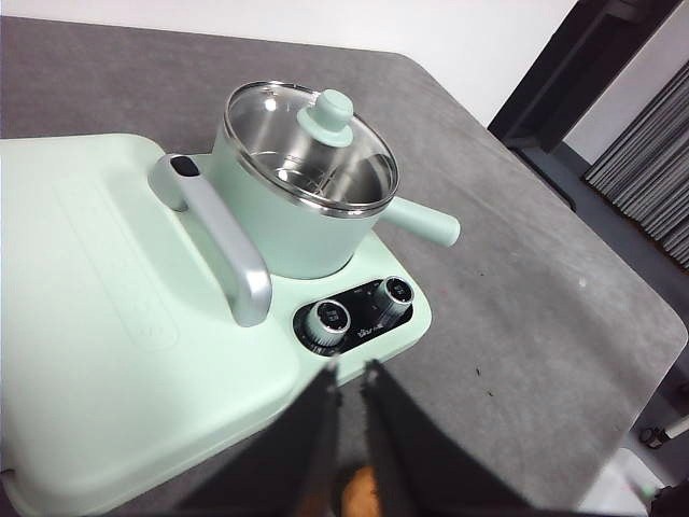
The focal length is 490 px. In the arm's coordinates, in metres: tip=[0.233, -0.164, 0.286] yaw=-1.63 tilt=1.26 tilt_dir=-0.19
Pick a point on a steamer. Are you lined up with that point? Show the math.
Steamer: pixel (292, 221)
Going straight down, the gripper lands: below the picture
Offset right in the picture ≈ 0.000 m
Offset up in the picture ≈ 0.225 m
Picture right, in the arm's axes = (cos(yaw), sin(yaw)) = (cos(-1.63), sin(-1.63)) = (-0.059, -0.998)
Picture up, in the arm's axes = (-sin(yaw), cos(yaw)) = (0.998, -0.059)
Move = offset right × picture right + offset up × picture up = 0.000 × (-0.059, -0.998) + 0.225 × (0.998, -0.059) = (0.225, -0.013) m
Goal = tip + move = (0.233, -0.164) + (0.225, -0.013) = (0.458, -0.177) m
Distance to move = √(0.225² + (-0.013)²) = 0.225 m
Lined up (within 0.02 m)? 0.225 ≥ 0.02, so no
